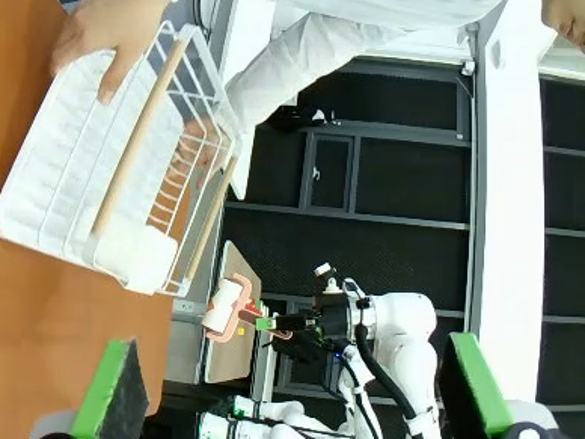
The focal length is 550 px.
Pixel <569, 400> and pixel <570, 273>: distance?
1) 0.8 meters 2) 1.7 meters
1
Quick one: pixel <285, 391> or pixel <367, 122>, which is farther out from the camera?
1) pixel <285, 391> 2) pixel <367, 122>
2
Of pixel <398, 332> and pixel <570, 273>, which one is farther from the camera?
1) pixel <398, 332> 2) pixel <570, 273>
2
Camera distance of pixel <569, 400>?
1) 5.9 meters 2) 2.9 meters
2
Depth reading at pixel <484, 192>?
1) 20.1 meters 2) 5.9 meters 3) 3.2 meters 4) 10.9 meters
3
